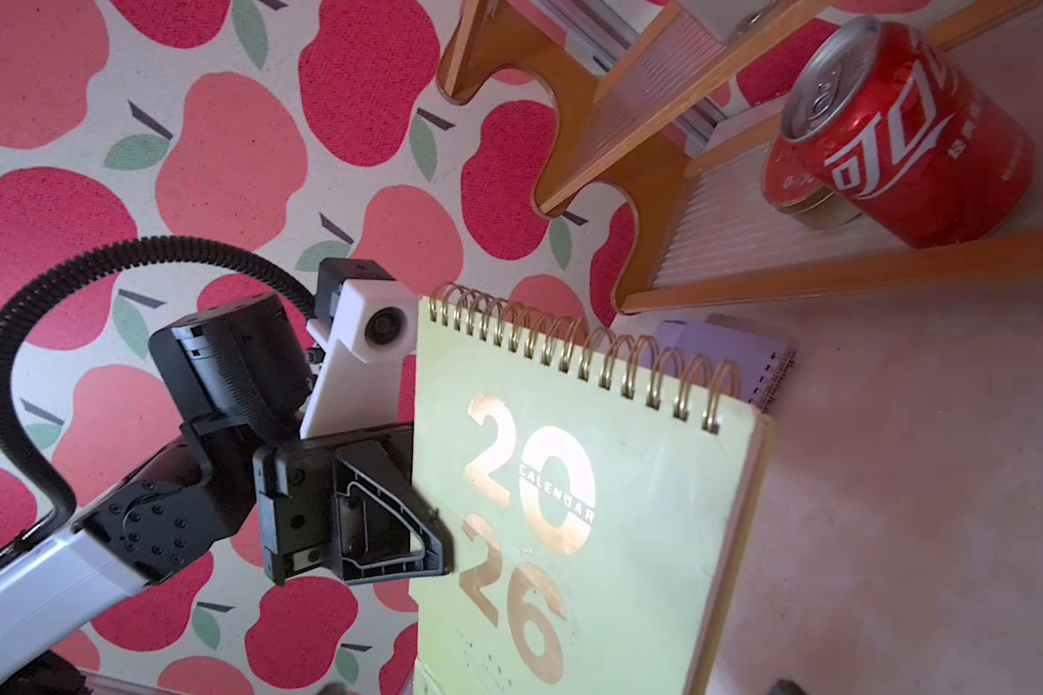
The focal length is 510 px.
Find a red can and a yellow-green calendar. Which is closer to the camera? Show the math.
Red can: at (891, 125), depth ≈ 23.0 cm
Yellow-green calendar: at (592, 490), depth ≈ 13.9 cm
Compare the depths: 13.9 < 23.0
Answer: yellow-green calendar
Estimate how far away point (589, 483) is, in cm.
14.0
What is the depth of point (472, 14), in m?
0.413
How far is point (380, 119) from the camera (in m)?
0.595
